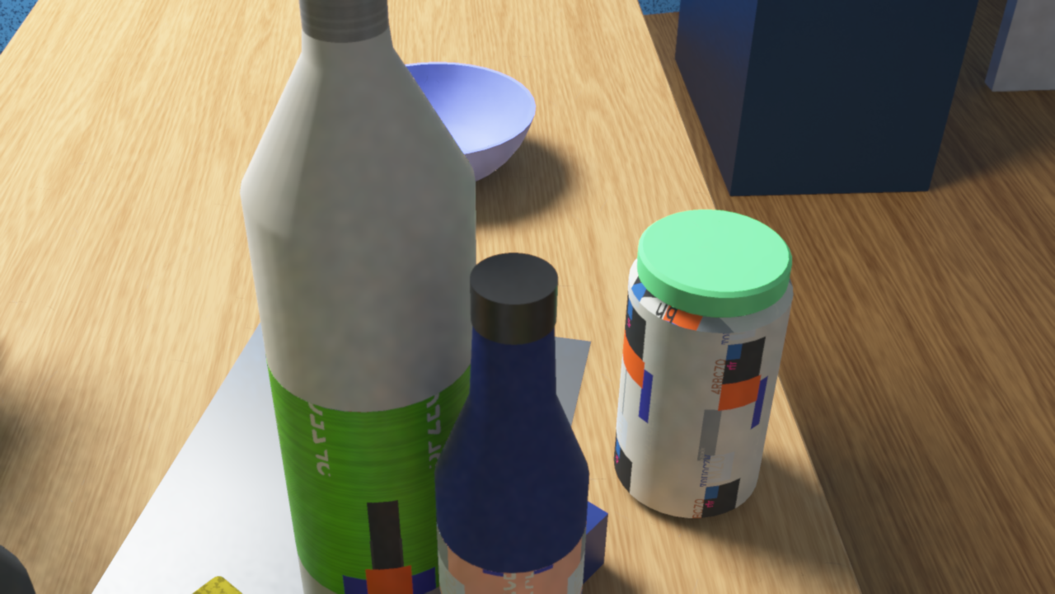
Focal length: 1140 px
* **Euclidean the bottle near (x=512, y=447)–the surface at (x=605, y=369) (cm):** 30.3
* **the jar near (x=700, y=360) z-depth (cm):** 53.7
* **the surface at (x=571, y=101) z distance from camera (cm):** 99.1
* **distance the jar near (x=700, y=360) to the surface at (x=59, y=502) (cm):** 34.9
